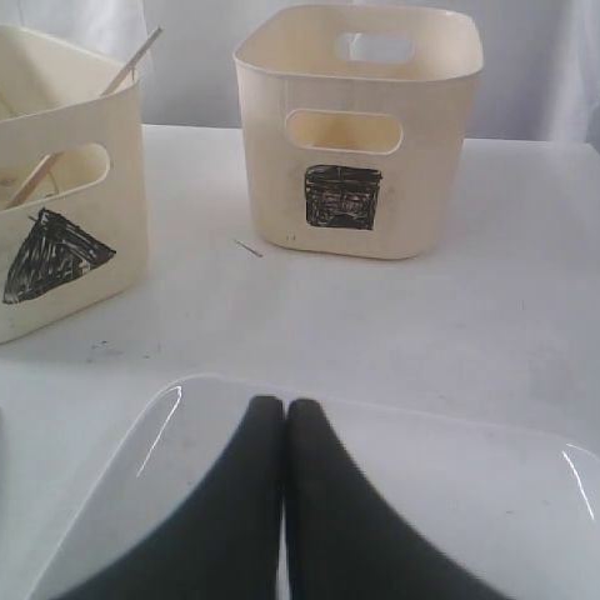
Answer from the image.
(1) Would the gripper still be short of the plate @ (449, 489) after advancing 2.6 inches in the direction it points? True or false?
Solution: True
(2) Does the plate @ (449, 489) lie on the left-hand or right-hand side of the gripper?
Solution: right
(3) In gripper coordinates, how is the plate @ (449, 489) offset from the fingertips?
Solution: 3.4 inches to the right, 5.5 inches down, 6.2 inches forward
